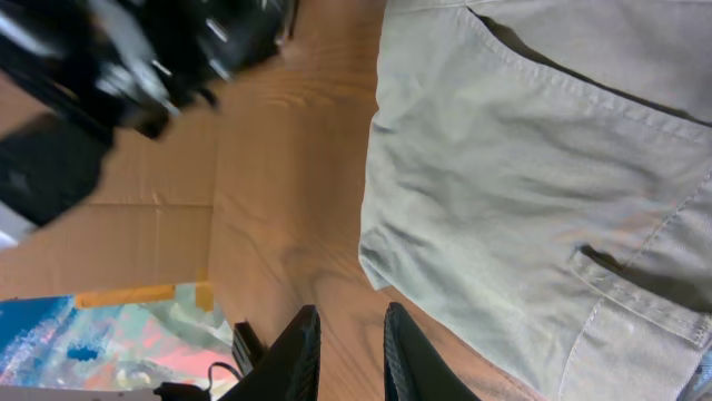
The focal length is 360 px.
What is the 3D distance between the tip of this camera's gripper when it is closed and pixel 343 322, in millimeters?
301

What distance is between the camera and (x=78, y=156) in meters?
0.238

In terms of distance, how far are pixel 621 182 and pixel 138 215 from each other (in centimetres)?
96.0

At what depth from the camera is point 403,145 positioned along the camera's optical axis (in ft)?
0.853

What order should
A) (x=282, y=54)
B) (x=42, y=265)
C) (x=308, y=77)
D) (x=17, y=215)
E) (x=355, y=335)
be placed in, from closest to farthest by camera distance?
(x=17, y=215) < (x=355, y=335) < (x=308, y=77) < (x=282, y=54) < (x=42, y=265)

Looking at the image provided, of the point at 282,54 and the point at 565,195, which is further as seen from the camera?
the point at 282,54

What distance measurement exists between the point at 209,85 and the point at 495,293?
197 mm

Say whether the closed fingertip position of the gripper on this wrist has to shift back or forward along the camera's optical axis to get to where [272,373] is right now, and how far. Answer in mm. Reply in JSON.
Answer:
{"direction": "back", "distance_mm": 34}

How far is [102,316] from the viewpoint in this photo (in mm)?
894

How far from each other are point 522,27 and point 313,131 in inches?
11.93

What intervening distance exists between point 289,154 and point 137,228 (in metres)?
0.577

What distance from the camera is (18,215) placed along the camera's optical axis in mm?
233

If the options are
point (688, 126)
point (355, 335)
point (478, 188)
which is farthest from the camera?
point (355, 335)

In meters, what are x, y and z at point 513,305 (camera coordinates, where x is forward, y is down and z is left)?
(0.178, 0.053, -0.080)

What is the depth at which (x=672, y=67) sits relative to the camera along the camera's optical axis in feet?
0.458

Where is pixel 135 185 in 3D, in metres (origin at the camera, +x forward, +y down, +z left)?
(0.852, -0.032, 0.517)

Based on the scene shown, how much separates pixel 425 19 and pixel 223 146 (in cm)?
73.2

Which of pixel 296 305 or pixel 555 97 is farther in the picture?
pixel 296 305

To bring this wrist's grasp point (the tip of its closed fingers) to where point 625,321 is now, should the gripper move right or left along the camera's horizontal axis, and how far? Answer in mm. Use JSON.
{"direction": "right", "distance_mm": 101}

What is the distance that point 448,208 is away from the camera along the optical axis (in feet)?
0.710

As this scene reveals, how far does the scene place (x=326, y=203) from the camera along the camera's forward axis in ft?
1.384

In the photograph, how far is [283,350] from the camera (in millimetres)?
68

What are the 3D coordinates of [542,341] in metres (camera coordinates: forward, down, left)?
(0.167, 0.066, -0.088)

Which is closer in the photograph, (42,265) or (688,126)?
(688,126)

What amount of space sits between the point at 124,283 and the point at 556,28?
3.339 ft

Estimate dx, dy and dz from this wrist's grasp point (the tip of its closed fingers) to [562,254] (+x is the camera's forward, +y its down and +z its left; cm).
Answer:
(6.3, -1.0, -9.3)

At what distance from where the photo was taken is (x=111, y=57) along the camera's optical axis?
21.9 cm
